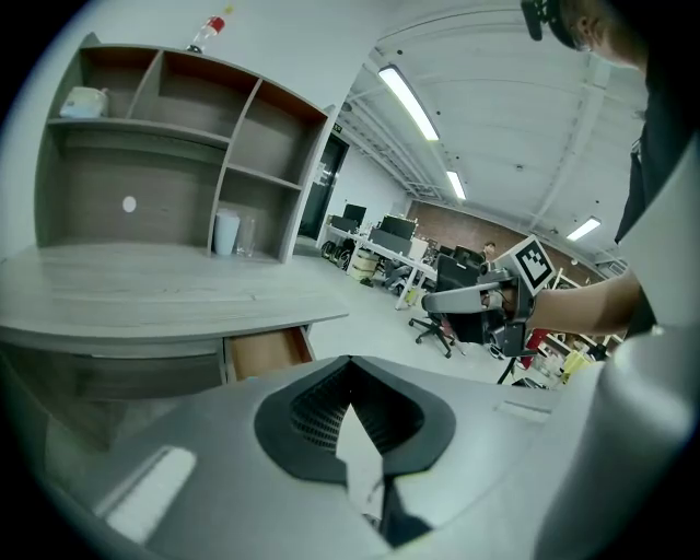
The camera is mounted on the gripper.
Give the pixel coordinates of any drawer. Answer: (x=267, y=353)
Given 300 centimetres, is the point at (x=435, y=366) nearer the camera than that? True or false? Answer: true
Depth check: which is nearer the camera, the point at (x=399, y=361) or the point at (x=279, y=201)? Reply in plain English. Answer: The nearer one is the point at (x=279, y=201).
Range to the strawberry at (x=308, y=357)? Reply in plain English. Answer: I can't answer that: there isn't a strawberry in the photo.
